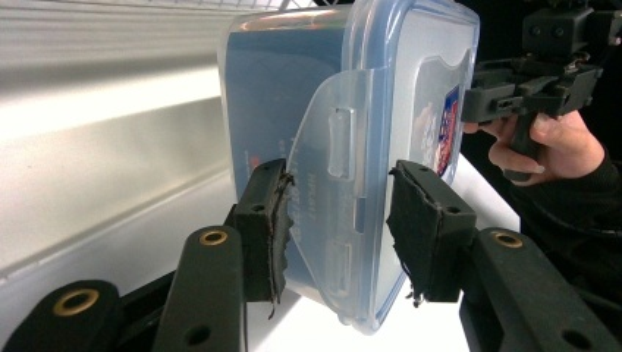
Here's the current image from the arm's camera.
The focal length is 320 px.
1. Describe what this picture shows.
A black gripper's jaws are on either side of a clear bluish plastic container with a clip-on lid, next to a shiny metallic surface, while a person's hand holds another black gripper on the right.
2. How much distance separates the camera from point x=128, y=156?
about 6.6 inches
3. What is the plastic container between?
It is between the two black jaws of the gripper.
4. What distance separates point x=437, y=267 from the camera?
about 3.0 inches
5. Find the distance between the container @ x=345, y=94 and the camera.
about 3.5 inches
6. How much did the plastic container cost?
Can't tell from the photo.
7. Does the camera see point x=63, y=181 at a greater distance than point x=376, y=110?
yes
